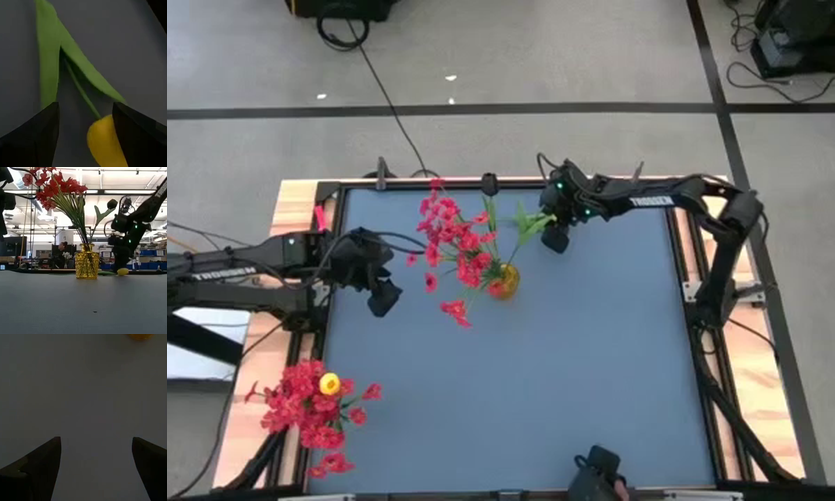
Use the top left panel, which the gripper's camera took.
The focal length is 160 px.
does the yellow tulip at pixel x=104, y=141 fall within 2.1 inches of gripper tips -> yes
